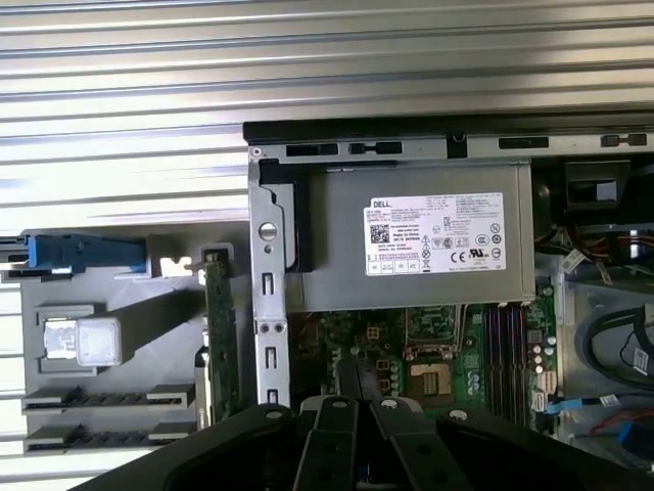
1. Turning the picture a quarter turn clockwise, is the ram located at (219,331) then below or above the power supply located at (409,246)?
Above.
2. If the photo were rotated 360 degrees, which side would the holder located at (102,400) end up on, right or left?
Left.
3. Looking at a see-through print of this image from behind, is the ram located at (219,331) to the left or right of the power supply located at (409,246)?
Right.
